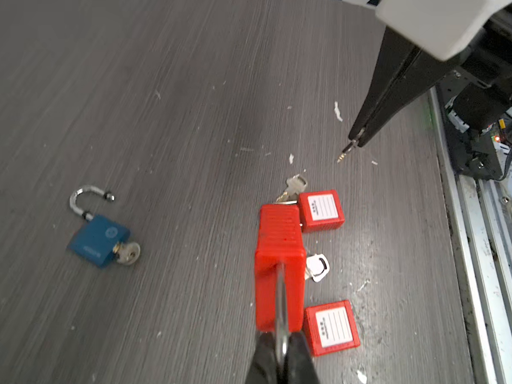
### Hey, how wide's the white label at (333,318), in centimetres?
3 cm

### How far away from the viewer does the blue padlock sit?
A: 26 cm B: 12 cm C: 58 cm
A

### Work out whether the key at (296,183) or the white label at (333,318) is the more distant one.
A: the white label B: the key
B

